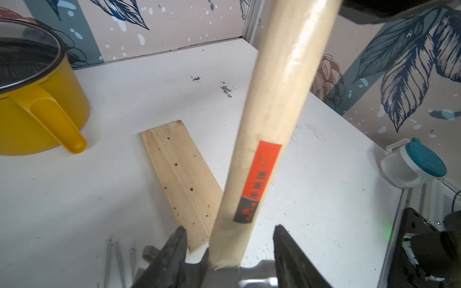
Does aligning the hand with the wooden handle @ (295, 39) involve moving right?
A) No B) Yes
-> B)
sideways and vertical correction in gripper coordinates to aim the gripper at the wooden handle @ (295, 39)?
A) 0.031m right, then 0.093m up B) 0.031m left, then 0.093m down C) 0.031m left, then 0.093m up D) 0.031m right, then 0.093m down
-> A)
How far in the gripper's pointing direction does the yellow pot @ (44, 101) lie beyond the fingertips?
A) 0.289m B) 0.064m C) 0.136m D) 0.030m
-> C)
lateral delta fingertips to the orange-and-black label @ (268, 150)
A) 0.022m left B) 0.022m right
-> B)
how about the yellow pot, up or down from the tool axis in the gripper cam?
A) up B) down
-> A)
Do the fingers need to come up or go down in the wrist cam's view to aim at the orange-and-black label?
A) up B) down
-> A)
